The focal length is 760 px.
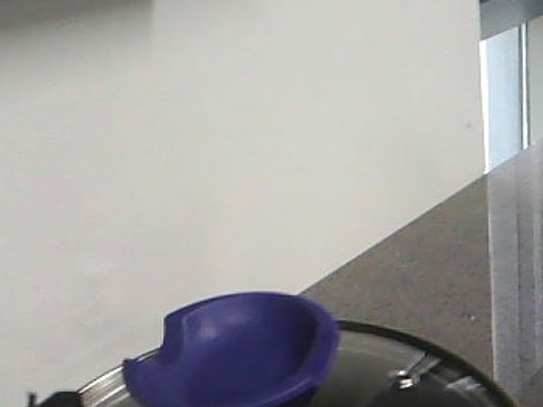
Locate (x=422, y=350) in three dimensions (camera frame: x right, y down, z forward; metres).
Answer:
(0.057, 0.055, 0.284)

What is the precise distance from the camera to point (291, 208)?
0.61 m

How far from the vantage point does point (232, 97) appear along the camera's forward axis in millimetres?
547

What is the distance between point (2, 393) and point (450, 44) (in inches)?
19.72

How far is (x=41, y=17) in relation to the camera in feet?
1.44

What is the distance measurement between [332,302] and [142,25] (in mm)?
268

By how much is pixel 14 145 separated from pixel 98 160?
0.05m

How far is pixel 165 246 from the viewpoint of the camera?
0.53m

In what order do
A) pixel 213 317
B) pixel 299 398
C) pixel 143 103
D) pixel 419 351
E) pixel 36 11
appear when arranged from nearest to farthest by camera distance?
pixel 299 398, pixel 213 317, pixel 419 351, pixel 36 11, pixel 143 103

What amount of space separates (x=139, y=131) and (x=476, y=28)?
1.352ft

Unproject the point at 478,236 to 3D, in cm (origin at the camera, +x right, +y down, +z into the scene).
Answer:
(19.2, 3.1, 69.7)

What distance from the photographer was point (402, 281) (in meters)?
0.64

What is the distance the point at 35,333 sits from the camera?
1.540 ft

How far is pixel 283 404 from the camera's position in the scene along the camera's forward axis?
0.19 meters

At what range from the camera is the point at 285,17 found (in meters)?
0.57

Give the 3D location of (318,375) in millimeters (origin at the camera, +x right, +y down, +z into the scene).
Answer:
(12, 45, 197)

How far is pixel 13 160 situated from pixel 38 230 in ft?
0.14

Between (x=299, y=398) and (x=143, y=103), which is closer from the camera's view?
(x=299, y=398)

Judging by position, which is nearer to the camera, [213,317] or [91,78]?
[213,317]

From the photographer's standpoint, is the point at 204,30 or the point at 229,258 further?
the point at 229,258

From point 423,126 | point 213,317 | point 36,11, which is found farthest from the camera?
point 423,126

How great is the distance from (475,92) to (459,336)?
0.32m

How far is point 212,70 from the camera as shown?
529mm
